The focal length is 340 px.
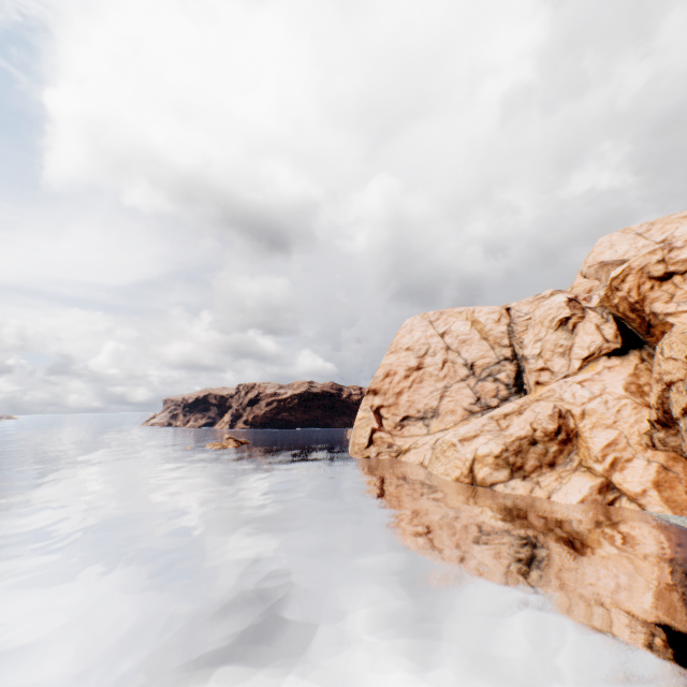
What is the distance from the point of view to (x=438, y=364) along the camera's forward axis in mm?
65750

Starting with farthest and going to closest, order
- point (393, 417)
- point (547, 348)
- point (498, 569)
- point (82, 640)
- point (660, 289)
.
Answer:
point (393, 417)
point (547, 348)
point (660, 289)
point (498, 569)
point (82, 640)

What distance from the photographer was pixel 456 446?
3950 centimetres

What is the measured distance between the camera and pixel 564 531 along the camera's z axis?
22.5 meters

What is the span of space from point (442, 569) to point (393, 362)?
52.4 m

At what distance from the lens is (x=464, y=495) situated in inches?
1241

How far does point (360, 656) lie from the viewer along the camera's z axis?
38.9 ft

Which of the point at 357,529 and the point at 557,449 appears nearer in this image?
the point at 357,529

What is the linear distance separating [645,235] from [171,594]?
81.3 meters

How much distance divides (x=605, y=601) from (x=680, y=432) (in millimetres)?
20483

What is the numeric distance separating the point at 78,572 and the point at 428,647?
1803 centimetres

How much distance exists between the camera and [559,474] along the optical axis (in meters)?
31.6

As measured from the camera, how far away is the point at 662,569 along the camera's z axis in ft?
57.5

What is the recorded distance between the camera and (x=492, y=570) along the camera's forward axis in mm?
17641

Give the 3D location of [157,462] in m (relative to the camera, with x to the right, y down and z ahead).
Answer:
(-28.26, 18.00, 52.12)

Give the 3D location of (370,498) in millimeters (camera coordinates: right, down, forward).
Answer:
(2463, 13956, 30906)

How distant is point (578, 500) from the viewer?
28.8m

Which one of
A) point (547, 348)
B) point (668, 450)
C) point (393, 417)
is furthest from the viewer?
point (393, 417)

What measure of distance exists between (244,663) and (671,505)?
31671 mm

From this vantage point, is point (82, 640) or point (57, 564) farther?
point (57, 564)

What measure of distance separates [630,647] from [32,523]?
119ft

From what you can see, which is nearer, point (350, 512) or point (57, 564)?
point (57, 564)

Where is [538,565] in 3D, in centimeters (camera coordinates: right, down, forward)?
(1031, 1173, 1817)
